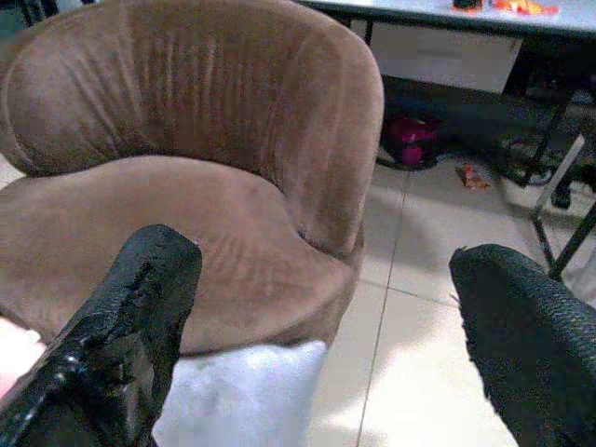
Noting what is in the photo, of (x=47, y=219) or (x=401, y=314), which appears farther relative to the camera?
(x=401, y=314)

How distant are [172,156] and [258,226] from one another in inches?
14.56

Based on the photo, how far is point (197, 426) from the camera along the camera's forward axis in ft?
1.586

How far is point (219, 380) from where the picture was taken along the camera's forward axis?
49.3 centimetres

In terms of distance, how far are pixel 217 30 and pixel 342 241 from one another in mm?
548

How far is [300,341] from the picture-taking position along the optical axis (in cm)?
63.1

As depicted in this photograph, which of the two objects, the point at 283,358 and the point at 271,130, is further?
the point at 271,130

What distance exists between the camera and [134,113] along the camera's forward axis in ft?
2.927

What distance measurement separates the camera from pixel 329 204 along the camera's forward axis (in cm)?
65.4

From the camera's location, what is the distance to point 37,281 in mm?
596

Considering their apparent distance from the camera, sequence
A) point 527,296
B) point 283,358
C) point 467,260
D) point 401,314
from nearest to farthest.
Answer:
point 527,296 → point 467,260 → point 283,358 → point 401,314

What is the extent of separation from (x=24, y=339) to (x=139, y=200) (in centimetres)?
30.2

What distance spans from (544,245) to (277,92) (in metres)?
1.123

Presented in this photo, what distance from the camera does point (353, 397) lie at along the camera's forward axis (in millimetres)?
872

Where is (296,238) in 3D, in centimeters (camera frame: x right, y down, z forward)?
(-0.2, 3.4, 71.8)

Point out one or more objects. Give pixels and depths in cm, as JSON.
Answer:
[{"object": "grey pillow", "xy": [242, 390], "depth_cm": 49.3}]

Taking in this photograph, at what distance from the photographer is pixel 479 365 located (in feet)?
0.320

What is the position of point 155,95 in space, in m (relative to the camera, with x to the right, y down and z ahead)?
(-0.331, -0.293, 0.879)
